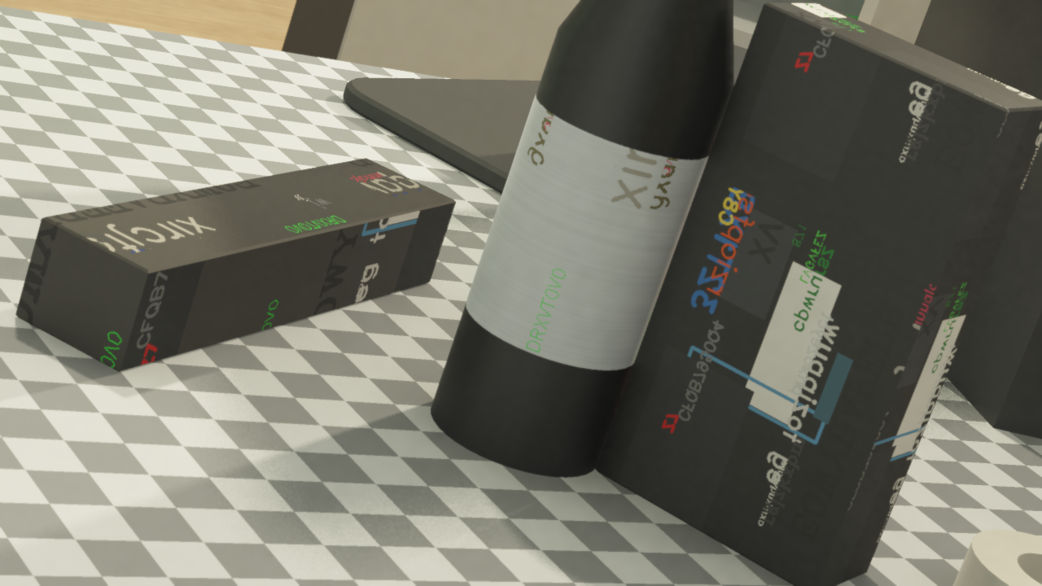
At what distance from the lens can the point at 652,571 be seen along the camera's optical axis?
2.446 ft

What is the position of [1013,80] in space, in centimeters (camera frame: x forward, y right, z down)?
(104.3, 21.5, -9.2)

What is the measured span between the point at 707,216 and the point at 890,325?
72 mm

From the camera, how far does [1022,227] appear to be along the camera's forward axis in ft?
3.307

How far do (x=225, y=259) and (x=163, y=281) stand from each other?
34 mm

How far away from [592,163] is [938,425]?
0.921 ft

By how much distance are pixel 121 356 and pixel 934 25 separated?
511mm

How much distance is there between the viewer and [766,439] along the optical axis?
77.1 cm

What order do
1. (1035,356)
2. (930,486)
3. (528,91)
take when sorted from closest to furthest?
(930,486) → (1035,356) → (528,91)

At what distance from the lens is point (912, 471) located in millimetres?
912

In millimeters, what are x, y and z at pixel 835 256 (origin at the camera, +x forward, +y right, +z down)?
(751, 99, -11)

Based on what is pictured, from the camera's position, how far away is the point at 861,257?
0.747 metres

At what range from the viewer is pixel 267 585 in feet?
2.145

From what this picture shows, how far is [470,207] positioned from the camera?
1.052m

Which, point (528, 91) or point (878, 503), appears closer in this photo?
point (878, 503)

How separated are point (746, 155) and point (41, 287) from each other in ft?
0.752

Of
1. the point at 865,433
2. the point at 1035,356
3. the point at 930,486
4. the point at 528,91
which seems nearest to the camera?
the point at 865,433

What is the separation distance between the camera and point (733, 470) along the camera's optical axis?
779 millimetres

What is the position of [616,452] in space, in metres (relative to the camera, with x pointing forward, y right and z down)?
(0.803, 0.032, 0.054)

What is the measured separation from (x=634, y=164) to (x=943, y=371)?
0.122 meters

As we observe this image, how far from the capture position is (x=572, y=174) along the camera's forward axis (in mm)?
759

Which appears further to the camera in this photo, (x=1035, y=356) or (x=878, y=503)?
(x=1035, y=356)

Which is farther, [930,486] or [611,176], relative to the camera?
[930,486]
